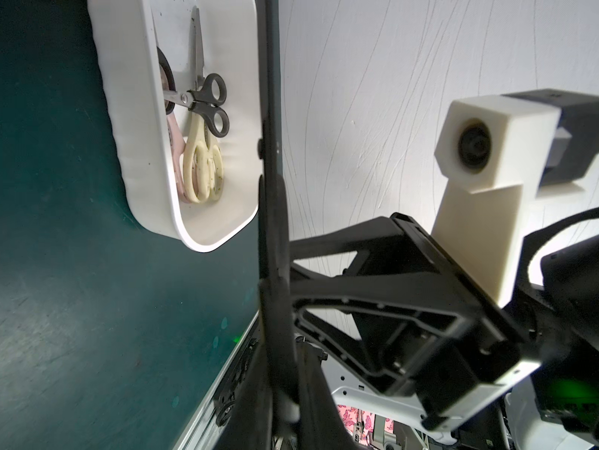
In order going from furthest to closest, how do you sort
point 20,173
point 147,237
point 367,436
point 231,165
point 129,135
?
point 367,436 > point 231,165 > point 147,237 > point 129,135 > point 20,173

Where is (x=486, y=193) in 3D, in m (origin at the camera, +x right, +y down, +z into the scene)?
(0.082, -0.013, 0.116)

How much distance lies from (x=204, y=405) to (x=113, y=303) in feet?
0.77

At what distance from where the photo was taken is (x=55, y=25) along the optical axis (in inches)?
5.72

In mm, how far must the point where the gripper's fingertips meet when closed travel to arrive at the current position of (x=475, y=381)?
80

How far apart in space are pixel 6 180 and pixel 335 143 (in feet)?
1.73

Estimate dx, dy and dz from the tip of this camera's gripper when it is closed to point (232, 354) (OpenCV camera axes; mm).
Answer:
(-109, 155, 326)

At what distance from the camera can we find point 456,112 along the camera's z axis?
108 millimetres

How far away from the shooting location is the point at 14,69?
0.428 feet

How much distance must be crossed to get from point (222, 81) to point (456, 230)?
0.888 feet

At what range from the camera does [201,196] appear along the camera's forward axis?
27.7 cm

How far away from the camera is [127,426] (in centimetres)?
23.1

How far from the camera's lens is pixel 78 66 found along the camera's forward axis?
0.526 feet

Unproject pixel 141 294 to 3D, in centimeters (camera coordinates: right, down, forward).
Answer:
(-14.9, 6.1, 23.1)

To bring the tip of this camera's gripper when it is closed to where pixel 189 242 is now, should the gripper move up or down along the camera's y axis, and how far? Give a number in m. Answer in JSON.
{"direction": "up", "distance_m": 0.035}

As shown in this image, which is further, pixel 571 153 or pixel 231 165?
pixel 231 165

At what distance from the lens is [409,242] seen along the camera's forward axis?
14.8 centimetres

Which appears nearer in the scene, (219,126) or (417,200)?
(219,126)

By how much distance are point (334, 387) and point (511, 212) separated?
0.45 m

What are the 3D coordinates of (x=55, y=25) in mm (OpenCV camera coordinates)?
(-152, -116, 146)

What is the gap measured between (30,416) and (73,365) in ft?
0.10

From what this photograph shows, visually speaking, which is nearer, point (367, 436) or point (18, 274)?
point (18, 274)

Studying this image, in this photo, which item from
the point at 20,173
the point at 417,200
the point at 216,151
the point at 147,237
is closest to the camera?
the point at 20,173

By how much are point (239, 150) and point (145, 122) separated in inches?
5.98

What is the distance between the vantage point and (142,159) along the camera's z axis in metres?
0.17

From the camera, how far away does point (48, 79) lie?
5.72 inches

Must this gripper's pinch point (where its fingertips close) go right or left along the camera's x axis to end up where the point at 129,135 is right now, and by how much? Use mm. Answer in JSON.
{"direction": "left", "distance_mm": 116}
